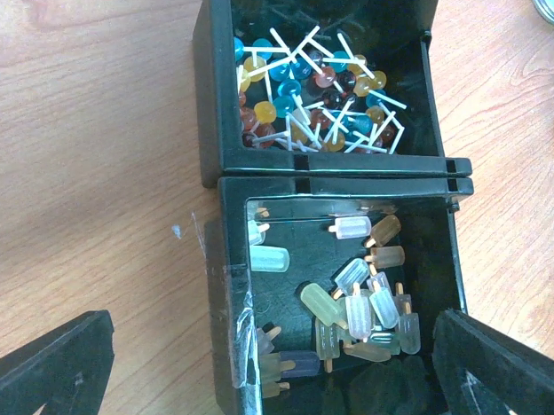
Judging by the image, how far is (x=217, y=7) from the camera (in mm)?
145

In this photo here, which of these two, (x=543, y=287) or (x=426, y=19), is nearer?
(x=426, y=19)

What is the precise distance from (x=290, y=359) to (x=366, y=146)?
0.480ft

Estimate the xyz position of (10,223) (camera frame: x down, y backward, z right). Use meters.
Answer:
(0.008, -0.165, -0.130)

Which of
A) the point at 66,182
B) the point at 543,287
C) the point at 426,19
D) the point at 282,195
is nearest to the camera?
the point at 282,195

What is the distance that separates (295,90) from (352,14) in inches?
2.30

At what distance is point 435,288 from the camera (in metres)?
0.232

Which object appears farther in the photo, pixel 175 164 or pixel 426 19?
pixel 426 19

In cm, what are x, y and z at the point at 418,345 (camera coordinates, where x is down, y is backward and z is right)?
(9.5, -23.9, 9.8)

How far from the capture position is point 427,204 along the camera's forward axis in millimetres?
210

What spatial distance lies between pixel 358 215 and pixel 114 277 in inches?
6.12

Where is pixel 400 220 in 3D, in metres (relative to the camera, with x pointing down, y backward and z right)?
(0.009, -0.253, 0.090)

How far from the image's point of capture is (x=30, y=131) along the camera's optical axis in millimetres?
175

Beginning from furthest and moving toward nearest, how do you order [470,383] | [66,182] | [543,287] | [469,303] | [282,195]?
[543,287]
[469,303]
[66,182]
[282,195]
[470,383]

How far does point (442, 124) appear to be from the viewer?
0.995 feet

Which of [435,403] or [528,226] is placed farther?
[528,226]

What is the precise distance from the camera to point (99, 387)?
0.286ft

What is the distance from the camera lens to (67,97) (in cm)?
18.5

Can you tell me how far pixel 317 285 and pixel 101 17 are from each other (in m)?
0.206

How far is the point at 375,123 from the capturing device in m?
0.251

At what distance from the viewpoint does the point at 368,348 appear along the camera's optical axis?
0.752 feet

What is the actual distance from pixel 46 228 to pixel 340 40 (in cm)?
21.4

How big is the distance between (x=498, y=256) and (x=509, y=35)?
0.783 ft
